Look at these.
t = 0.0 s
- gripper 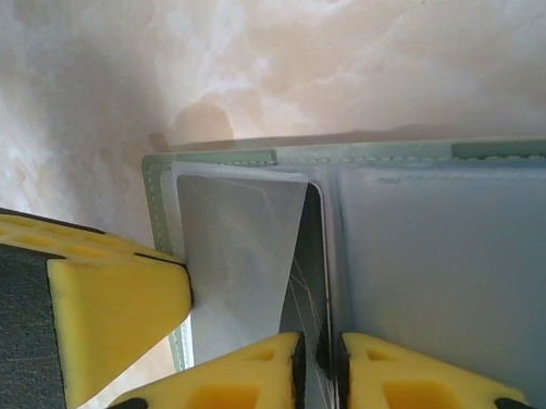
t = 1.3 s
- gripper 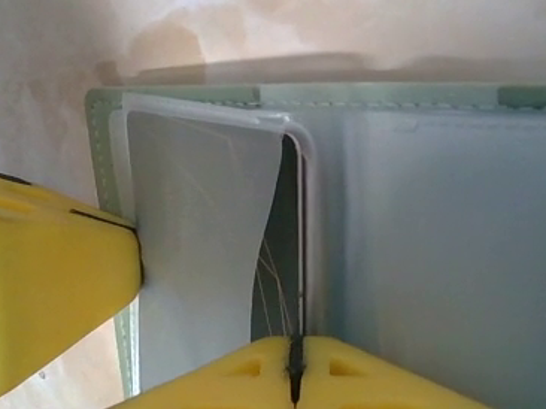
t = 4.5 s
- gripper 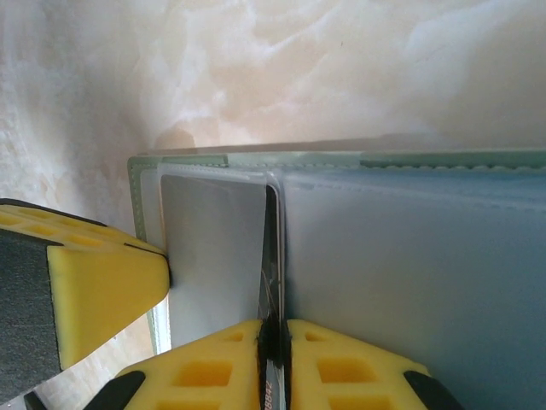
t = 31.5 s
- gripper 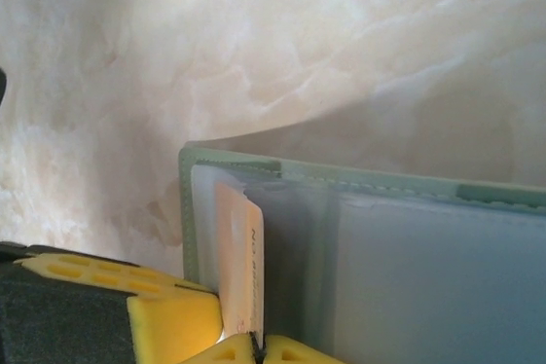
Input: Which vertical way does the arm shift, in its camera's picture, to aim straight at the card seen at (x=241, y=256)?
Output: up
